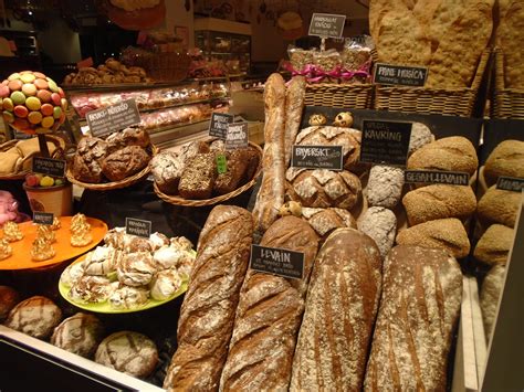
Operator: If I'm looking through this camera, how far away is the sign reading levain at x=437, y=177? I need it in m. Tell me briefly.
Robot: I'd say 1.27 meters.
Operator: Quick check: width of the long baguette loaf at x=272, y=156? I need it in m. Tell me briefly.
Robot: 0.06 meters
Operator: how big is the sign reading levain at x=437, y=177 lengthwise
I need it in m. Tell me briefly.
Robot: Maybe 0.16 meters.
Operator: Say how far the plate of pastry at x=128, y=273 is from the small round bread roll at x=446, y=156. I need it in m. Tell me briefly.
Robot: Estimated: 0.83 meters.
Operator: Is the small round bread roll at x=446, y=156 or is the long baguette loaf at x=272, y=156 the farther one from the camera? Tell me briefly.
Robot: The long baguette loaf.
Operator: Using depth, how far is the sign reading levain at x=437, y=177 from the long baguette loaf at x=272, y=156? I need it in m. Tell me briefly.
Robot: 0.47 meters or so.
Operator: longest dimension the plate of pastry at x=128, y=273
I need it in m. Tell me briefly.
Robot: I make the plate of pastry at x=128, y=273 about 0.36 meters.
